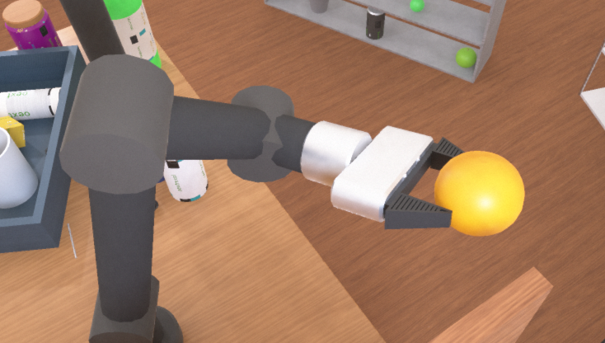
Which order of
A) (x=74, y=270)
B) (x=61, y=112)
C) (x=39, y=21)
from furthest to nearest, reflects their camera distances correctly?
(x=39, y=21)
(x=61, y=112)
(x=74, y=270)

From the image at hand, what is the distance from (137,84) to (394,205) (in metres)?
0.247

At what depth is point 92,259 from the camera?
941 mm

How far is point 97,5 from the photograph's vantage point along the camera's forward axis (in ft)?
2.745

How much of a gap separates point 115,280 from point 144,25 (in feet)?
2.033

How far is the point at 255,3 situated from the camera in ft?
7.721

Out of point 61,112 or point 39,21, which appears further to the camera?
point 39,21

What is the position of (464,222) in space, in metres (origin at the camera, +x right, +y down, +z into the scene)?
(0.147, 0.046, 0.531)

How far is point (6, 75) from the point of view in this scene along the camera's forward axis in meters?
1.162

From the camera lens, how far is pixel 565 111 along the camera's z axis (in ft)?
6.410

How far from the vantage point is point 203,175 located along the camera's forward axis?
0.975 meters

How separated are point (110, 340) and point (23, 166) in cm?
40.4

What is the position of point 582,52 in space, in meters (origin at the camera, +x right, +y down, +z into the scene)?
(1.022, -0.435, 2.120)

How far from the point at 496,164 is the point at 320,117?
1.465 m

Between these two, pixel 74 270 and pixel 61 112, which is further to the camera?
pixel 61 112

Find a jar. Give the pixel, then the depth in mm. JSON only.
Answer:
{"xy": [30, 25], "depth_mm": 1108}

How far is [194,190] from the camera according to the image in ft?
3.200

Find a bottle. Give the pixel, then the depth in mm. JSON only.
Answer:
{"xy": [21, 105], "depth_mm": 1081}

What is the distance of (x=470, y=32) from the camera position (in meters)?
1.950
